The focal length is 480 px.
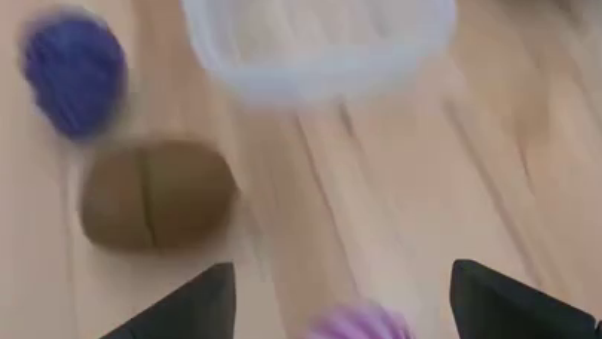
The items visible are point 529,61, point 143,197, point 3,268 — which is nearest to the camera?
point 143,197

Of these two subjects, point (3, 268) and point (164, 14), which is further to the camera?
point (164, 14)

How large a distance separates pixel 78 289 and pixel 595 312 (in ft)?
0.758

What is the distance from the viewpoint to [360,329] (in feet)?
0.563

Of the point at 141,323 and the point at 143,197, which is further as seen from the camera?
the point at 143,197

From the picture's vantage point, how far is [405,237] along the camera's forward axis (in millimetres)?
227

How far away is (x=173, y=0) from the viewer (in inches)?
12.19

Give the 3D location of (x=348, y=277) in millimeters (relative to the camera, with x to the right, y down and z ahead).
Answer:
(21, 49, 218)

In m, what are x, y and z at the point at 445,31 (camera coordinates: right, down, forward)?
(0.064, -0.061, 0.219)

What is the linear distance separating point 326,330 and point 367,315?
16 mm

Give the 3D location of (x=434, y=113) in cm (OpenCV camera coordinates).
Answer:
(7.2, -3.0, 26.2)

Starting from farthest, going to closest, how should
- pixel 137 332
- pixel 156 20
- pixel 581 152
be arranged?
pixel 156 20 > pixel 581 152 > pixel 137 332

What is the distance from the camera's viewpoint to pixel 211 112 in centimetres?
26.6

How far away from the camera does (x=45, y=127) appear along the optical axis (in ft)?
0.861

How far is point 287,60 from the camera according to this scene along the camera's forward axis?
281mm

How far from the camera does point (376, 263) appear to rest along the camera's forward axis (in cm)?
22.1

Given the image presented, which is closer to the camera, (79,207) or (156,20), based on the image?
(79,207)

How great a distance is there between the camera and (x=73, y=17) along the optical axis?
0.243 m

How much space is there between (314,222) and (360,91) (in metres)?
0.083

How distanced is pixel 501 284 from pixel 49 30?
0.232 m

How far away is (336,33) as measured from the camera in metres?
0.292

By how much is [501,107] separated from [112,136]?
210 mm

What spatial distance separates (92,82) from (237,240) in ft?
0.338
